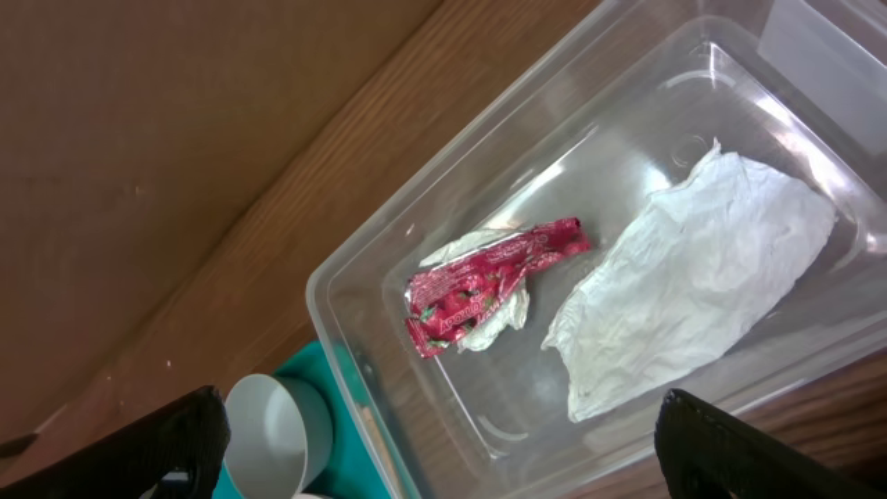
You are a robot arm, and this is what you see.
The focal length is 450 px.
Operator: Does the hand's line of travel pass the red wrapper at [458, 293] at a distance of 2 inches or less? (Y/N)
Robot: N.
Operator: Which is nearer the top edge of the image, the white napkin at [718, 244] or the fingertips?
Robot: The white napkin at [718, 244].
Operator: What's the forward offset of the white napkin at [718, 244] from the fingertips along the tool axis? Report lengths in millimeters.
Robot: 170 millimeters.
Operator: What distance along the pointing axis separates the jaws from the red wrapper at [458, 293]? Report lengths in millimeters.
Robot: 201 millimeters.
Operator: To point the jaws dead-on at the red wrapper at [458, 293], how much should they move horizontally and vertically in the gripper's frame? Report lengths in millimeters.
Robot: 12 millimeters to the right, 88 millimeters down.
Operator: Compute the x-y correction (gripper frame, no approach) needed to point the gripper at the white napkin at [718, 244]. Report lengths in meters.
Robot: 0.164 meters to the right, 0.037 meters down.
